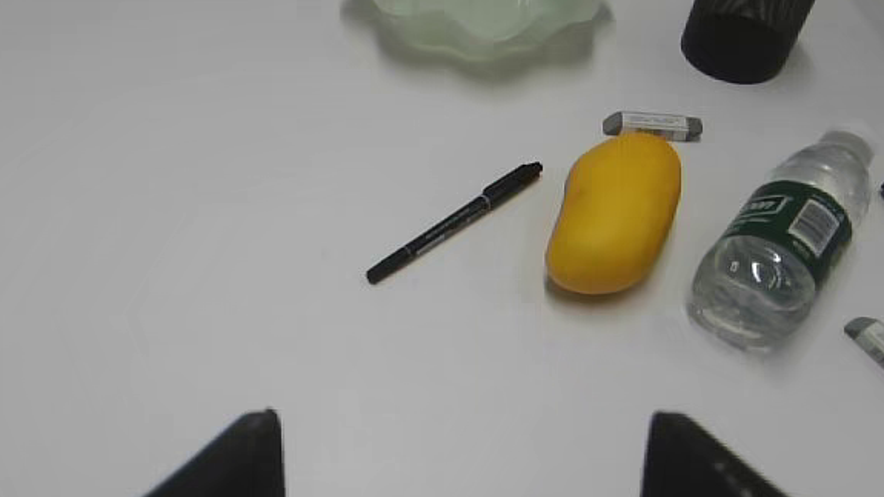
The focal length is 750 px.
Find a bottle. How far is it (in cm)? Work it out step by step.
Position in the image: (760, 276)
Edge pixels: (745, 204), (830, 268)
Apparent span = √((830 - 745)² + (268 - 204)²) = 106 px
Physical span ≈ 5.5 cm
Depth = focal length × physical span / apparent span = 750 × 5.5 / 106 = 38.9 cm
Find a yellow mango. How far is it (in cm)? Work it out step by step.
Position in the image: (623, 183)
Edge pixels: (563, 199), (669, 229)
Apparent span = √((669 - 563)² + (229 - 199)²) = 110 px
Physical span ≈ 6.1 cm
Depth = focal length × physical span / apparent span = 750 × 6.1 / 110 = 41.6 cm
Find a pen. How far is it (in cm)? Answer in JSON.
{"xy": [514, 182], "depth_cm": 47.7}
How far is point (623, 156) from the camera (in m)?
0.432
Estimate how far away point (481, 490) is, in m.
0.363
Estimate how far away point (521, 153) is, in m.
0.507
